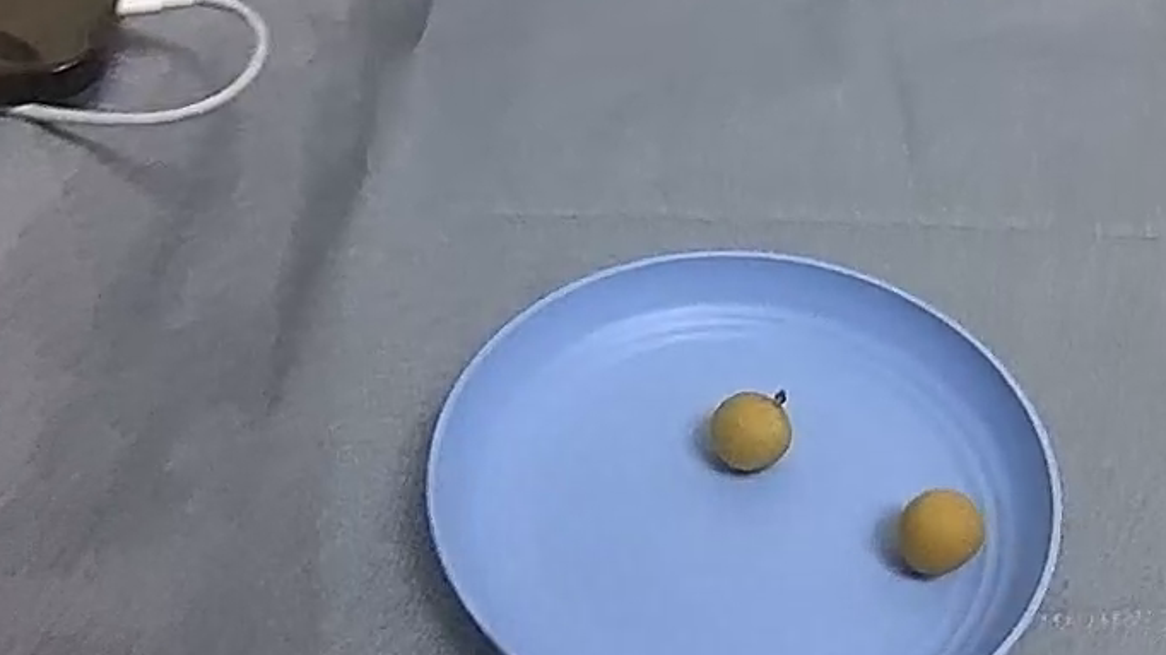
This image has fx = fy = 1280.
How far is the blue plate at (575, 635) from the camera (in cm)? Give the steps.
Physical size: about 20.0 cm
Edges: (426, 504), (1059, 504)
Apparent size = 1059 - 426 = 633 px
Distance = focal length * physical size / apparent size = 1280 * 20.0 / 633 = 40.4 cm
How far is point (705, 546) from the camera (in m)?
0.404
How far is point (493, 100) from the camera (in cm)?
56.3
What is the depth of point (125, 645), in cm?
29.8
